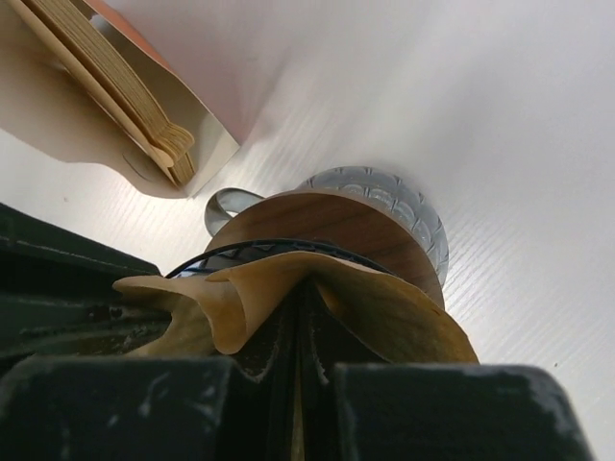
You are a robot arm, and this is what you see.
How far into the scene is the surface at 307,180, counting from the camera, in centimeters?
23.6cm
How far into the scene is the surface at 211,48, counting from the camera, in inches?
9.2in
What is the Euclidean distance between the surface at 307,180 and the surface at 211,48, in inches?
4.0in
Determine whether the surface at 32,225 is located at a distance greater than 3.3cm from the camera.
yes
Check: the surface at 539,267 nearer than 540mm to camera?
yes
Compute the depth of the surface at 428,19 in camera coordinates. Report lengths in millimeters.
208mm
